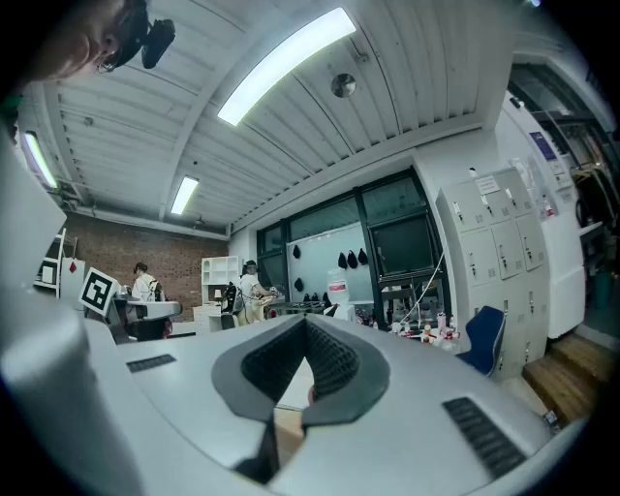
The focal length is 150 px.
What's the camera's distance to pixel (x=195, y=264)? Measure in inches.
Depth: 130.5 in.

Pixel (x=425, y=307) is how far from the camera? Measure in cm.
Its depth is about 179.1 cm.

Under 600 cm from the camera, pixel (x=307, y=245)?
yep

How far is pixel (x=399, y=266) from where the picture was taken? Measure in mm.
Approximately 1933 mm.

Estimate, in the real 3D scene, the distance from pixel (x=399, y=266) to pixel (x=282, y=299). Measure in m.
It's about 2.383 m.

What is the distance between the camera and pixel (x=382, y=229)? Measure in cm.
Around 205.6 cm.

